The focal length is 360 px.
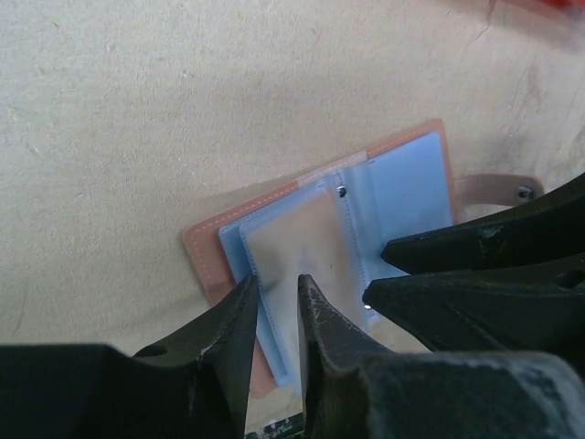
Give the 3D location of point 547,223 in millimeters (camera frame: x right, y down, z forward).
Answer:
(110, 0, 154)

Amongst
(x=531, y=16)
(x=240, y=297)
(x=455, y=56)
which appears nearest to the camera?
(x=240, y=297)

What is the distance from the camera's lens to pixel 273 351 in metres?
0.19

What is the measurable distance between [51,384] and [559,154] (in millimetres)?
341

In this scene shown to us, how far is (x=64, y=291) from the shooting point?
0.451 feet

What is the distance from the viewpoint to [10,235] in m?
0.13

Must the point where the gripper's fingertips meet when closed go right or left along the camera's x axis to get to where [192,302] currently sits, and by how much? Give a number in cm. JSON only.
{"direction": "left", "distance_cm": 4.0}

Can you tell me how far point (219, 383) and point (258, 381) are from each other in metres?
0.14

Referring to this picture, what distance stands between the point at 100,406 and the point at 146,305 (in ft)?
0.43

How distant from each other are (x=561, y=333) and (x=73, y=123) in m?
0.19

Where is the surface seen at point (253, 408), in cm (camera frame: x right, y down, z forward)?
(-2.4, 10.1, 19.3)

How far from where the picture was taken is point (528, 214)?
15.7cm

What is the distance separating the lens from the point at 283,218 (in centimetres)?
17.5

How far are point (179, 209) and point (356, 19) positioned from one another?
123 mm

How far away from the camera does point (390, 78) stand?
0.612 ft

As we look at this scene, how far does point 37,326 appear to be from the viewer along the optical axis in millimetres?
136

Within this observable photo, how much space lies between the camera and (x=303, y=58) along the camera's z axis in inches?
6.38

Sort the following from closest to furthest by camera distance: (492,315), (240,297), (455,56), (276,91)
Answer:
(240,297), (492,315), (276,91), (455,56)

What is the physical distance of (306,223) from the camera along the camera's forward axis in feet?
0.59

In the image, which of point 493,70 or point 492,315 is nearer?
point 492,315

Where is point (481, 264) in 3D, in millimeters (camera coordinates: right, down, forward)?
(92, 21, 176)

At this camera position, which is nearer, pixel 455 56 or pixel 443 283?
pixel 443 283

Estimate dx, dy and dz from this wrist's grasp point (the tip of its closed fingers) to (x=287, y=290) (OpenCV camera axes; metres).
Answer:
(0.003, 0.010, 0.036)

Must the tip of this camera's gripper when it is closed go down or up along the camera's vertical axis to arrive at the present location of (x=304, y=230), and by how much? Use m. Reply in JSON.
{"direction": "up", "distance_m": 0.021}

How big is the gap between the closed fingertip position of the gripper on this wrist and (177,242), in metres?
0.05
